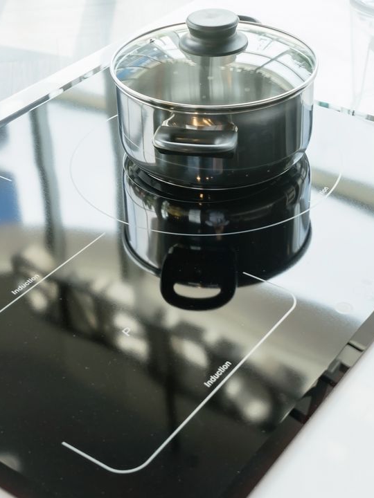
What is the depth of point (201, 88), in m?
0.811
